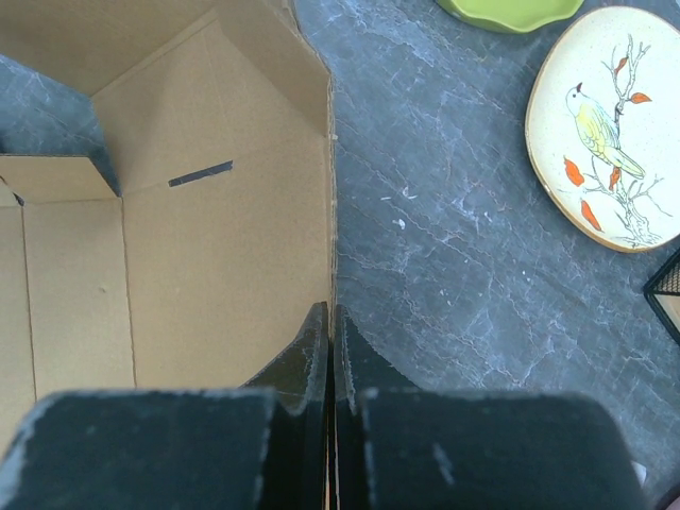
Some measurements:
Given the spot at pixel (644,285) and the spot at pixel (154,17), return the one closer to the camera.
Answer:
spot at pixel (154,17)
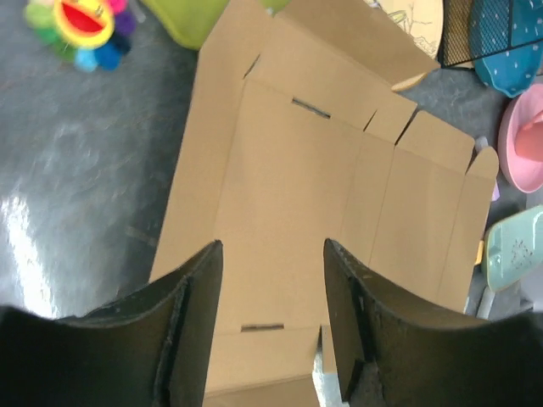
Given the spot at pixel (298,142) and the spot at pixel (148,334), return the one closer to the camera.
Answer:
spot at pixel (148,334)
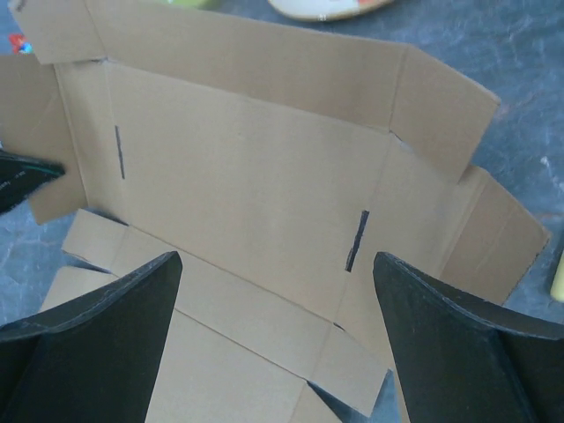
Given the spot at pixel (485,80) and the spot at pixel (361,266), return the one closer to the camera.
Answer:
spot at pixel (361,266)
